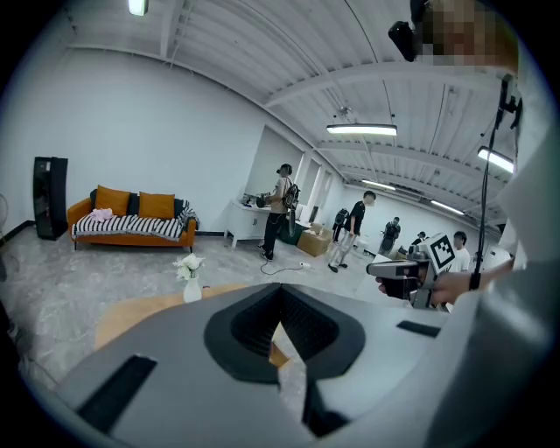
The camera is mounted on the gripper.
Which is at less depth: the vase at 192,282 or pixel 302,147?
That's the vase at 192,282.
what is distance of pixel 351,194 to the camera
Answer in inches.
Approximately 206.0 inches.
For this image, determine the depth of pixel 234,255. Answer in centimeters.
208.2 centimeters.
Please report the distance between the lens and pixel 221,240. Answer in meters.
2.412 meters, roughly.
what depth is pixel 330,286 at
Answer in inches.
Depth: 77.5 inches.
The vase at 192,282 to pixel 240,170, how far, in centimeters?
About 224.6 centimeters, straight-line.
